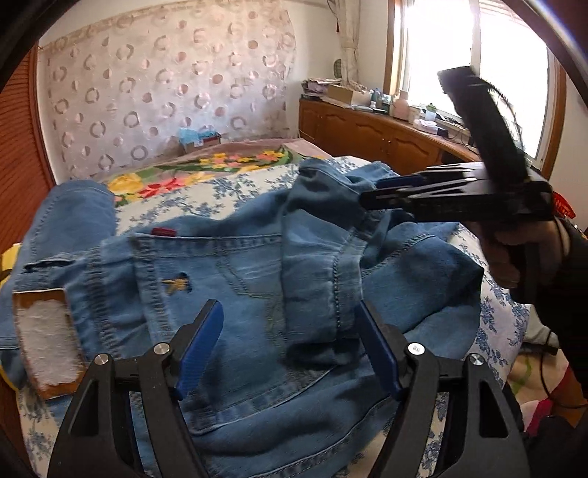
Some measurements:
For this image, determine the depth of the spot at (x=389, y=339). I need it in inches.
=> 3.0 in
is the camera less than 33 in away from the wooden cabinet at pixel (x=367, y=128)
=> No
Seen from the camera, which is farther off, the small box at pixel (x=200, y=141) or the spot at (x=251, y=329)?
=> The small box at pixel (x=200, y=141)
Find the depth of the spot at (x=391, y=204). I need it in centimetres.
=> 16.5 cm
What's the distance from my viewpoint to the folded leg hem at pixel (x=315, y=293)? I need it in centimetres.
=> 13.8 cm
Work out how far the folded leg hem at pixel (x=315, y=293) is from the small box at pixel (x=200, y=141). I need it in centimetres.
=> 195.4 cm
